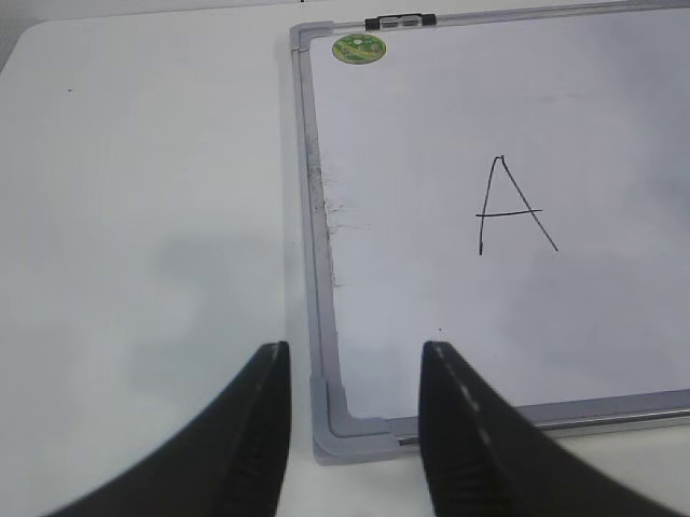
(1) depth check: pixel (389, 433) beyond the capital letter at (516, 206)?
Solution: nope
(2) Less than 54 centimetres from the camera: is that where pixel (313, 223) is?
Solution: yep
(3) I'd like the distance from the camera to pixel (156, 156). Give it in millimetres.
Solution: 448 millimetres
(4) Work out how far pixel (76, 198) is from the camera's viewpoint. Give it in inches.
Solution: 16.5 inches
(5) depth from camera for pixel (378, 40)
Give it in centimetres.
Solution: 54.7 centimetres
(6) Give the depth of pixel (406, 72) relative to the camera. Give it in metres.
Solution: 0.511 metres
